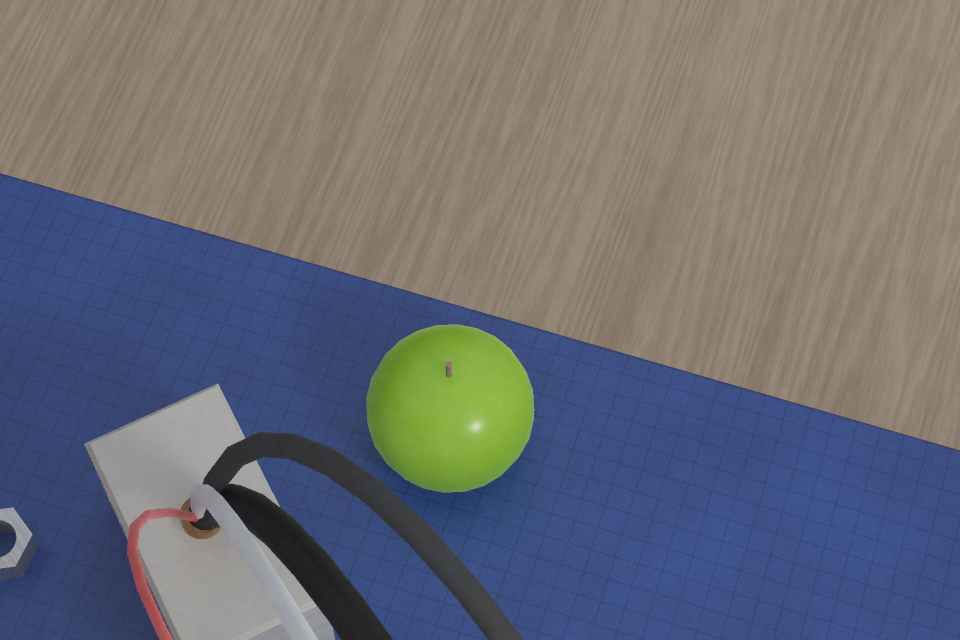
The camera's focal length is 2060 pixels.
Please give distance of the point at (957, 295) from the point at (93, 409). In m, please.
1.01

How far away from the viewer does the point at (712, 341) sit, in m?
1.69

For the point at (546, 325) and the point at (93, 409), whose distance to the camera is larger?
point at (546, 325)

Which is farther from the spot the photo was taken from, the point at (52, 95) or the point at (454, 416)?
point at (52, 95)

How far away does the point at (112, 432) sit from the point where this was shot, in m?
0.80

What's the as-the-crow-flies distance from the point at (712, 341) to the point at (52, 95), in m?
0.61

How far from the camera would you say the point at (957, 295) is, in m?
1.71

